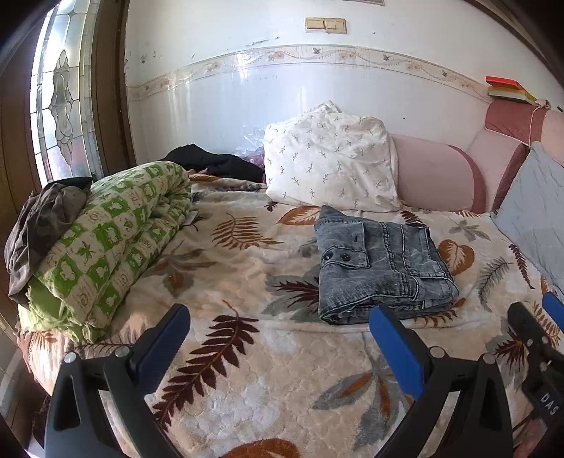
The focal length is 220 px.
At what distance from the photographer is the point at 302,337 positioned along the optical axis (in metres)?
0.241

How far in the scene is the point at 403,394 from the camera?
0.160 meters

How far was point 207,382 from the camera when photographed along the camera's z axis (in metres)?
0.188

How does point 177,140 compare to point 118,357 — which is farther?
point 177,140

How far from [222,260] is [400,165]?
22.48 inches

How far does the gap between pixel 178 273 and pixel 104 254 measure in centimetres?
14.0

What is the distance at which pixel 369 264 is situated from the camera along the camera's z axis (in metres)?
0.276

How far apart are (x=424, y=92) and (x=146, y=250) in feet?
3.614

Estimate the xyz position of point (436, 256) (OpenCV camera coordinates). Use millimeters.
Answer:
(278, 25, 304)

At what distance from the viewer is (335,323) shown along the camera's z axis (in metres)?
0.253

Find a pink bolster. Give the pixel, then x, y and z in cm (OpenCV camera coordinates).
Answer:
(433, 175), at (49.9, -21.2, 53.9)

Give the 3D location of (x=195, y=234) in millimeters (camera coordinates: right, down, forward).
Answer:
(-182, -17, 452)

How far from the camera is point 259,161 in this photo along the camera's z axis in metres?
0.669

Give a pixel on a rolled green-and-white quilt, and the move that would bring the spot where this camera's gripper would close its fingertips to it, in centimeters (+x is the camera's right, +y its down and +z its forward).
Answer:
(105,242), offset (-23.2, -3.4, 9.3)

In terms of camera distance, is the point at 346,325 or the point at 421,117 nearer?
the point at 346,325

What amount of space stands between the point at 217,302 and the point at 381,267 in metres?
0.232

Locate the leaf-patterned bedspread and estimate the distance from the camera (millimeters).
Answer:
(267, 380), 194 millimeters

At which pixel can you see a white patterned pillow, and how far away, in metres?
(331, 165), 0.510 metres

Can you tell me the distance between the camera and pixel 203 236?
1.460 feet

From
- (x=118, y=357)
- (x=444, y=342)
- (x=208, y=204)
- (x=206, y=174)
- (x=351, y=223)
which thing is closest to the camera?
(x=118, y=357)

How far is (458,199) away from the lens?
0.534m
